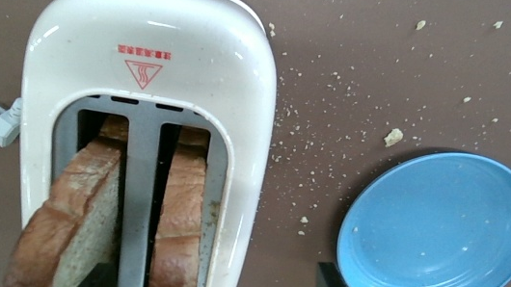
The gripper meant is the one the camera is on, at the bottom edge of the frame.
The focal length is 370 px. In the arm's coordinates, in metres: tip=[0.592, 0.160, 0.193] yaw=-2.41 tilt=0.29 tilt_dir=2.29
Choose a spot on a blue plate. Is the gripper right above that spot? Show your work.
Blue plate: at (437, 234)
Where the gripper would land: (221, 221)
Gap right in the picture ≈ 0.216 m
Gap up in the picture ≈ -0.132 m
Picture right, in the arm's axes = (cos(yaw), sin(yaw)) = (cos(-2.41), sin(-2.41)) = (-0.744, -0.668)
Picture up, in the arm's axes = (-sin(yaw), cos(yaw)) = (0.668, -0.744)
Move = gap right * picture right + gap up * picture up = 0.216 * (-0.744, -0.668) + (-0.132) * (0.668, -0.744) = (-0.249, -0.046) m
New position = tip + move = (0.592, 0.160) + (-0.249, -0.046) = (0.343, 0.114) m
Length of the move = sqrt((-0.249)^2 + (-0.046)^2) = 0.253 m
Lined up (within 0.02 m)? 0.253 >= 0.02, so no
